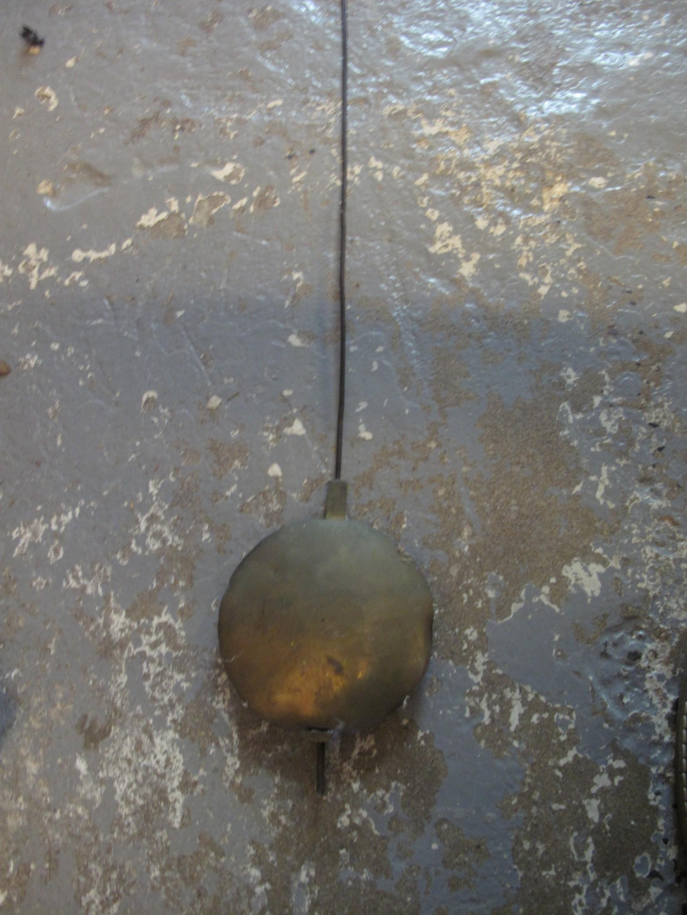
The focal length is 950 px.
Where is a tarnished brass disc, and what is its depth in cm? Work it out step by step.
Location: (325, 627)
Opposite edges: (248, 704), (398, 552)
Span in pixels = √((398 − 248)² + (704 − 552)²) = 214 px
Physical span ≈ 9.5 cm
Depth = focal length × physical span / span in pixels = 950 × 9.5 / 214 = 42.2 cm
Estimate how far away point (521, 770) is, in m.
0.428
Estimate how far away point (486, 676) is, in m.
0.441
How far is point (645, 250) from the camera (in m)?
0.489
